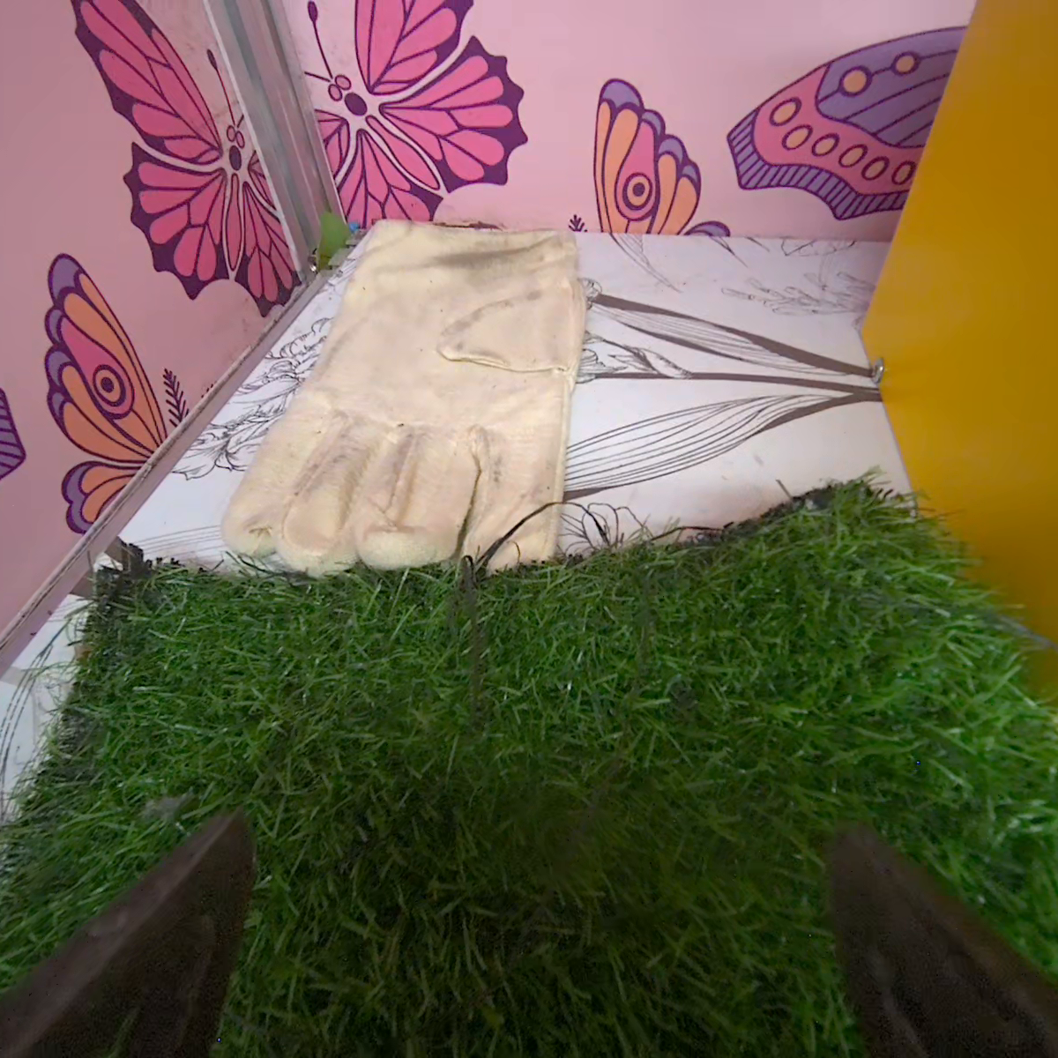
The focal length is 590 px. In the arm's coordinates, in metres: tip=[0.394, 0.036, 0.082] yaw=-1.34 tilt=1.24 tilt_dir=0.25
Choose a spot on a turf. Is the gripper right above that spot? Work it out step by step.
Turf: pixel (547, 769)
Spot straight below the gripper: (545, 929)
Offset right in the picture ≈ 0.001 m
Offset up in the picture ≈ 0.033 m
Picture right, in the arm's axes = (cos(yaw), sin(yaw)) = (cos(-1.34), sin(-1.34)) = (0.229, -0.973)
Picture up, in the arm's axes = (-sin(yaw), cos(yaw)) = (0.973, 0.229)
Move = offset right × picture right + offset up × picture up = 0.001 × (0.229, -0.973) + 0.033 × (0.973, 0.229) = (0.032, 0.007) m
Goal = tip + move = (0.394, 0.036) + (0.032, 0.007) = (0.426, 0.043) m
Distance to move = √(0.032² + 0.007²) = 0.033 m
Lined up (within 0.02 m)? 0.033 ≥ 0.02, so no
